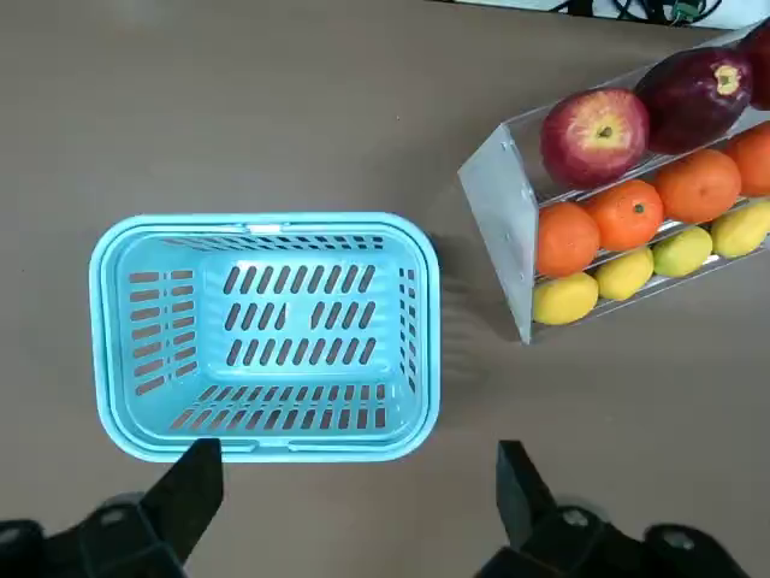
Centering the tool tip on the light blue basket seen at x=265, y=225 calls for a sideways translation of 10.8 centimetres left.
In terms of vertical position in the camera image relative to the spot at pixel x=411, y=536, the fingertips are further up.
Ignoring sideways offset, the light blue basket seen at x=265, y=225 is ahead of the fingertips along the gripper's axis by 28.3 centimetres.
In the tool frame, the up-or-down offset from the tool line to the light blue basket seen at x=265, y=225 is 7.9 centimetres up.
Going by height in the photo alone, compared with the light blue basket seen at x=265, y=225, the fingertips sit lower.
